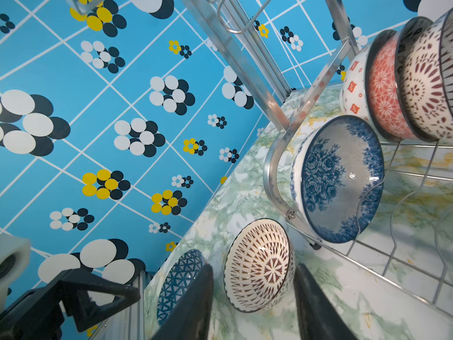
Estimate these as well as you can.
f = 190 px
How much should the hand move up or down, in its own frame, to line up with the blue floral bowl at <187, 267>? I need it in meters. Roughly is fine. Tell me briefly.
Move 0.26 m down.
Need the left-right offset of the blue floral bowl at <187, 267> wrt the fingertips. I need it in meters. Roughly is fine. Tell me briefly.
Approximately 0.13 m to the left.
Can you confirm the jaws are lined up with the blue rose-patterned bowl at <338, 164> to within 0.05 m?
no
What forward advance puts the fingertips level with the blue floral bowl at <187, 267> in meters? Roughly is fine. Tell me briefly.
0.20 m.
